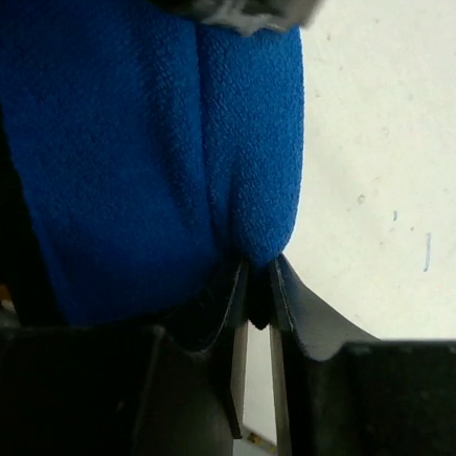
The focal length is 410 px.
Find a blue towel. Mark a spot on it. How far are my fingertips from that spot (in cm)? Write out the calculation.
Where the fingertips would meet: at (257, 261), depth ~ 14.9 cm
Blue towel: at (154, 121), depth ~ 11.7 cm
Ahead = object depth - fingertip depth = 11.7 - 14.9 = -3.2 cm
Right of the fingertips ~ -2.9 cm
Down from the fingertips ~ -4.3 cm
Distance = sqrt(ahead**2 + right**2 + down**2) = sqrt((-3.2)**2 + (-2.9)**2 + (-4.3)**2) = 6.1 cm
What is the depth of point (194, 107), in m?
0.12
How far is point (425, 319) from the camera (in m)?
0.26
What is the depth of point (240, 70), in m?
0.12
